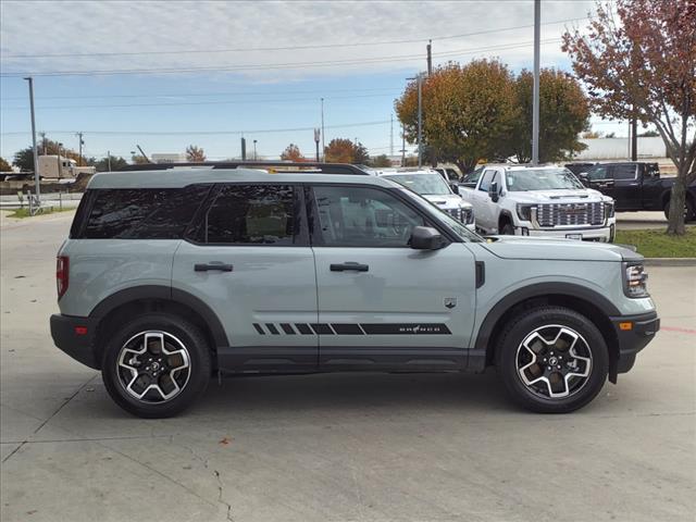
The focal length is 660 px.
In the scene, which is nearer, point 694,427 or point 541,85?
point 694,427

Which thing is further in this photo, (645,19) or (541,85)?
(541,85)

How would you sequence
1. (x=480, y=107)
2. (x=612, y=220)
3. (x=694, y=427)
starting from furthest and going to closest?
(x=480, y=107), (x=612, y=220), (x=694, y=427)

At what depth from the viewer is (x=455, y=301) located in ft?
15.6

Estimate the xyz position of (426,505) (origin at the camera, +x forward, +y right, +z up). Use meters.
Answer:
(3.56, 0.43, -1.32)

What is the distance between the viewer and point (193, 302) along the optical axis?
15.7 feet

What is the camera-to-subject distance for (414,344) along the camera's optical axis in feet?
15.7

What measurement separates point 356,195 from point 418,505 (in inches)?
90.8

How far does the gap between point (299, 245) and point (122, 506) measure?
210 cm

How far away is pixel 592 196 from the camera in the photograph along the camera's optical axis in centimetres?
1264

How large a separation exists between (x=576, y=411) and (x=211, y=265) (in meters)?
2.91

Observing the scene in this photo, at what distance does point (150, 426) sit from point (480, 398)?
8.36 feet

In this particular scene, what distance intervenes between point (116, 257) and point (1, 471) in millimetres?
1586

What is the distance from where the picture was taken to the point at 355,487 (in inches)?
149

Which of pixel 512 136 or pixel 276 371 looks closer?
pixel 276 371

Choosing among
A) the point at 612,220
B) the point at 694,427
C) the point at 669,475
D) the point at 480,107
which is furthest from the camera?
the point at 480,107

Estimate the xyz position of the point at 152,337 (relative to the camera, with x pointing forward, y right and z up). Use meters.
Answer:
(4.84, -1.43, -0.56)

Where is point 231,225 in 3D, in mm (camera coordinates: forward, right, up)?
(4914, -870, 263)

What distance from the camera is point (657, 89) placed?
14.4 meters

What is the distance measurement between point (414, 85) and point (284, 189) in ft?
140

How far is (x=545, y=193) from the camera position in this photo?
12.9m

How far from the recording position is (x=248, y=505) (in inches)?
142

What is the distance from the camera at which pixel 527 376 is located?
486 cm
